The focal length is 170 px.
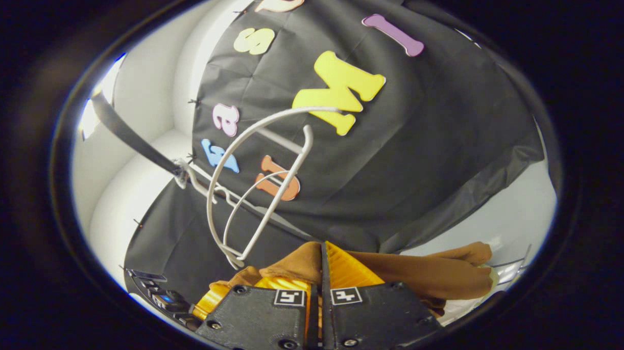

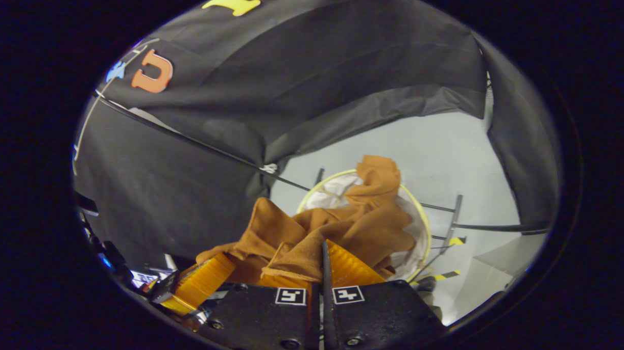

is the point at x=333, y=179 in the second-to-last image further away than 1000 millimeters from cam nope
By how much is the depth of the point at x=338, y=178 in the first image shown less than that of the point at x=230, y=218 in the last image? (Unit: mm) 310
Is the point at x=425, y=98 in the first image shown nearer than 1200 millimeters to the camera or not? yep
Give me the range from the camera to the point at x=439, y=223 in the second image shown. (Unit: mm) 580
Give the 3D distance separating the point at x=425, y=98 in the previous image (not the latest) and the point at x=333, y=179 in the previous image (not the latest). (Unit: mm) 669
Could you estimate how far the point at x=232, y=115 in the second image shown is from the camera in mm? 822
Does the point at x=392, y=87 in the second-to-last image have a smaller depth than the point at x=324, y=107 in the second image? yep
